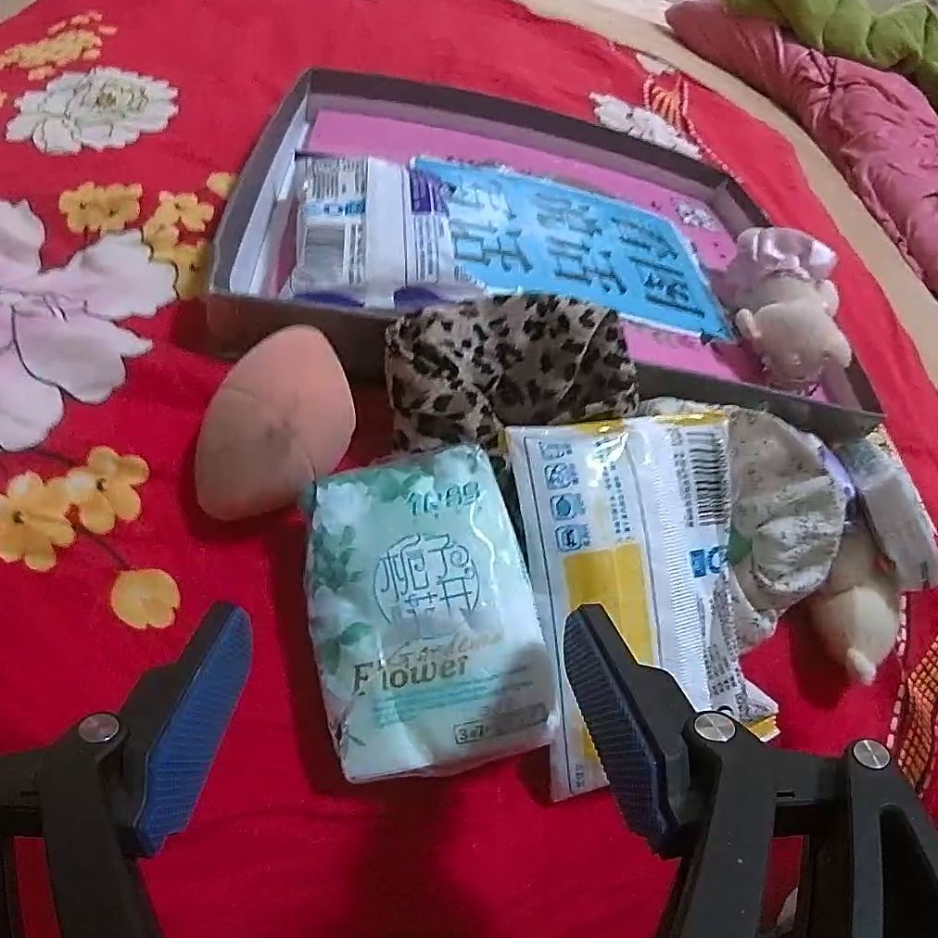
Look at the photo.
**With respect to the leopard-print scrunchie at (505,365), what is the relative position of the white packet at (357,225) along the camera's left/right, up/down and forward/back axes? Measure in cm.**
Left by 4.7 cm, then up by 6.0 cm, then forward by 3.8 cm.

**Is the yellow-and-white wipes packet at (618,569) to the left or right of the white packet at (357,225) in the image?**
Right.

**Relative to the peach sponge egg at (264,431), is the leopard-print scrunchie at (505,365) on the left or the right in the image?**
Right.

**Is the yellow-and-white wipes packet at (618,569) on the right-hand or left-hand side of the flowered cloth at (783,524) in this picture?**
Left.

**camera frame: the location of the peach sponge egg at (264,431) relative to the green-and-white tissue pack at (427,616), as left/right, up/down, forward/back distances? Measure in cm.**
Left by 4.0 cm, then up by 4.3 cm, then forward by 1.3 cm.

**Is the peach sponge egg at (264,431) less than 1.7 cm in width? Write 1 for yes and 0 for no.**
0

